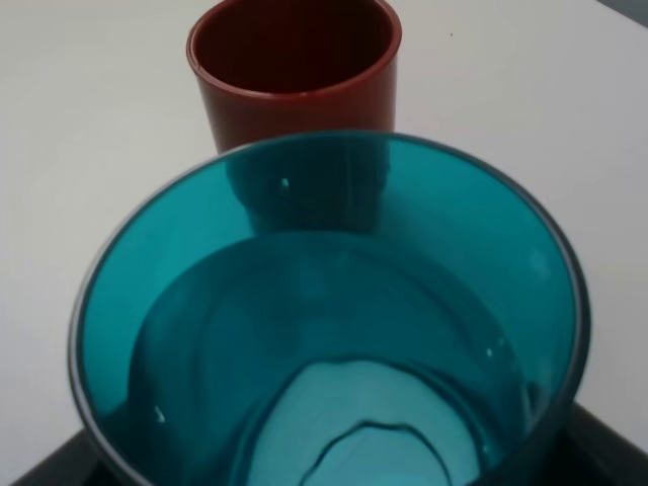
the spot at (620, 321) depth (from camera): 26 centimetres.
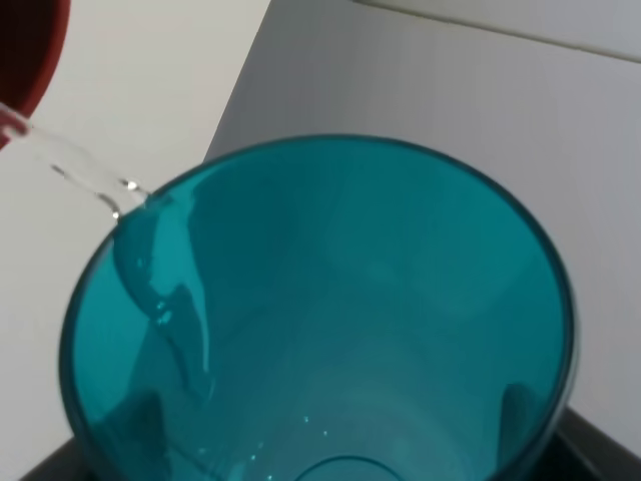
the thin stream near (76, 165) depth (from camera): 29 centimetres.
